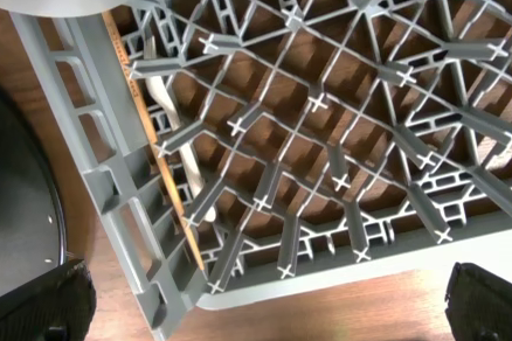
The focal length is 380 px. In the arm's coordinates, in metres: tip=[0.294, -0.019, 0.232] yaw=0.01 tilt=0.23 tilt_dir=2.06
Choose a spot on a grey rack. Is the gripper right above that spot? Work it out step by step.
Grey rack: pixel (172, 287)
Spot straight below the gripper: (302, 124)
Offset right in the picture ≈ -0.099 m
Offset up in the picture ≈ -0.129 m
Picture right, in the arm's axes = (cos(yaw), sin(yaw)) = (cos(0.01), sin(0.01)) = (1.000, 0.010)
Picture up, in the arm's axes = (-sin(yaw), cos(yaw)) = (-0.010, 1.000)
Move = offset right × picture right + offset up × picture up = -0.099 × (1.000, 0.010) + (-0.129) × (-0.010, 1.000) = (-0.098, -0.130) m
New position = tip + move = (0.294, -0.019) + (-0.098, -0.130) = (0.196, -0.149) m
Length of the move = √((-0.098)² + (-0.130)²) = 0.163 m
Lined up (within 0.02 m)? 0.163 ≥ 0.02, so no
